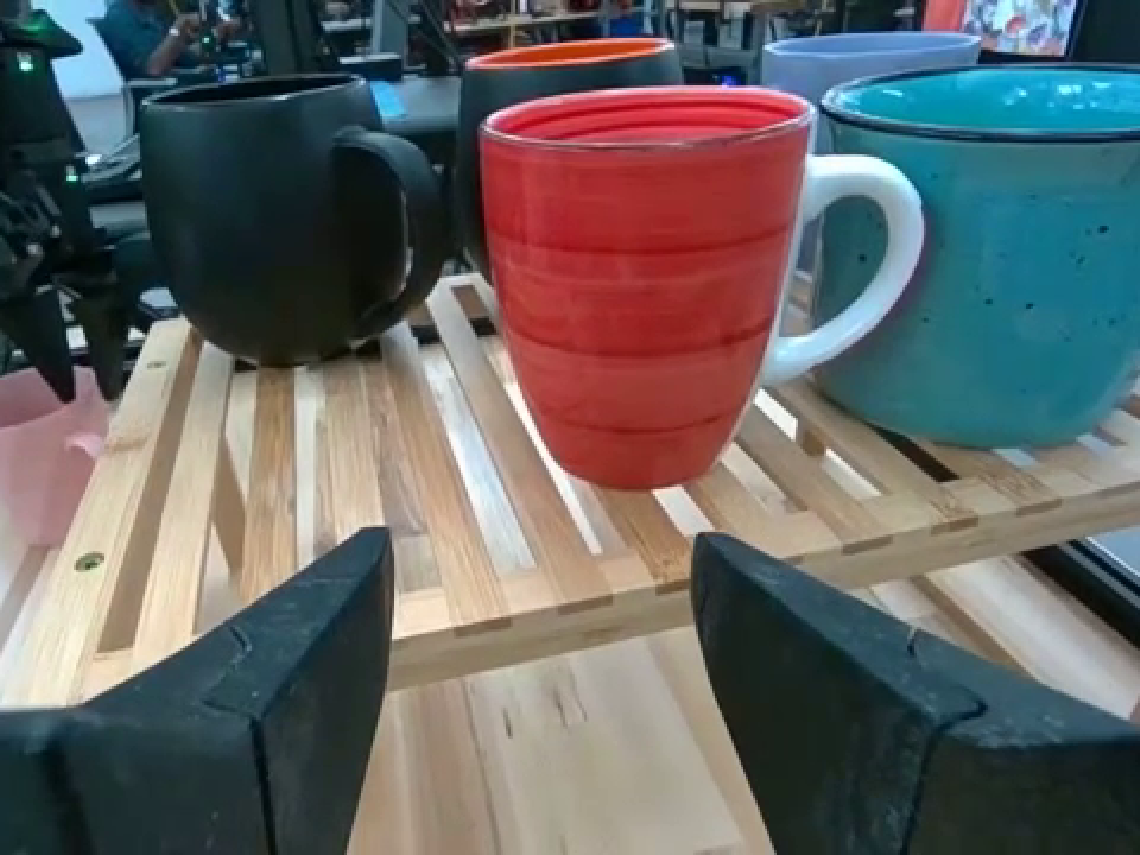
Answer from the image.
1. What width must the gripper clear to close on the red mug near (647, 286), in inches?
4.7
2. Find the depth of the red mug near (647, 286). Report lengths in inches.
7.6
